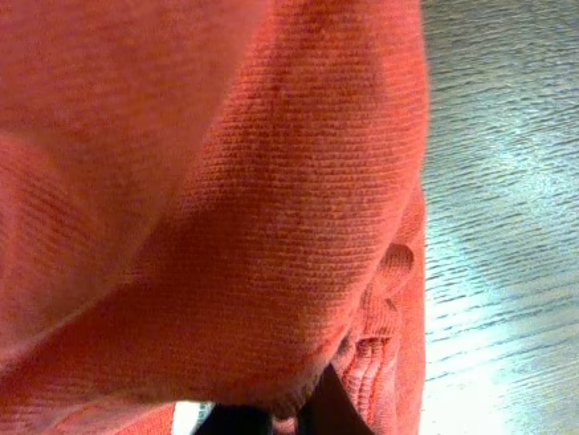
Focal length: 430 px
Relative to the jaws, the side-to-side position of the orange T-shirt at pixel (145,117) is 1 inch left.
